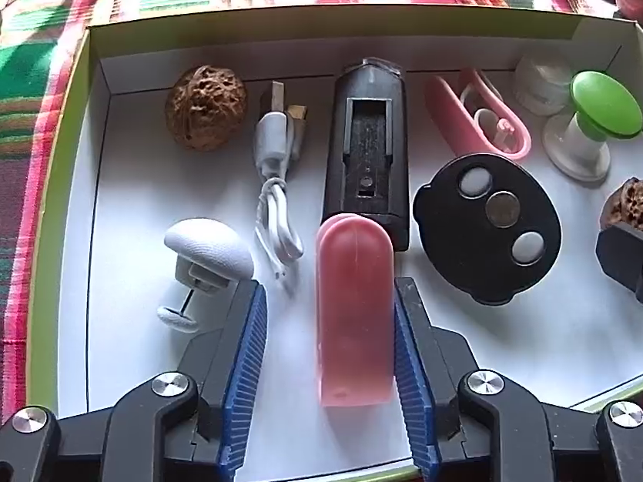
**Question:** Which way must the camera pan, left or right, for the wrinkled brown walnut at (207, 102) to arrive at the middle of the frame?
a. right
b. left
**Answer:** b.

**Question:** If this photo were rotated a quarter turn clockwise, which part would the wrinkled brown walnut end up in, top or bottom?
a. bottom
b. top
**Answer:** b.

